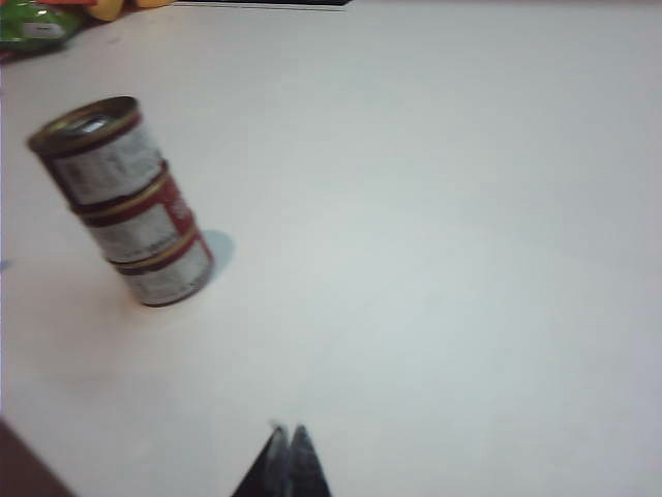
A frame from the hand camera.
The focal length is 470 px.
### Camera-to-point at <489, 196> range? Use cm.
30.2

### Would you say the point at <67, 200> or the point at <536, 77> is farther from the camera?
point at <536, 77>

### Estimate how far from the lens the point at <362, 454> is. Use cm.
19.9

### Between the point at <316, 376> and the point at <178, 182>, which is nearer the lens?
point at <316, 376>

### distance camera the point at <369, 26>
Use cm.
55.3

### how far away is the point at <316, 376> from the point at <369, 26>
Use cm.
45.8

